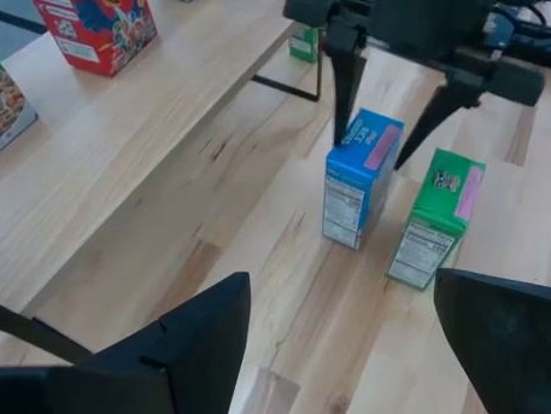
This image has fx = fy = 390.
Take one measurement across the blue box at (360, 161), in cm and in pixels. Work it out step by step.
Physical span: about 12.9 cm
Endpoints: (337, 241), (375, 113)
Span in pixels = sqrt((375 - 337)^2 + (241 - 113)^2) = 134 px
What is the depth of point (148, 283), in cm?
38.8
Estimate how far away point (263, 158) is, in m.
0.48
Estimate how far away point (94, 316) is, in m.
0.37
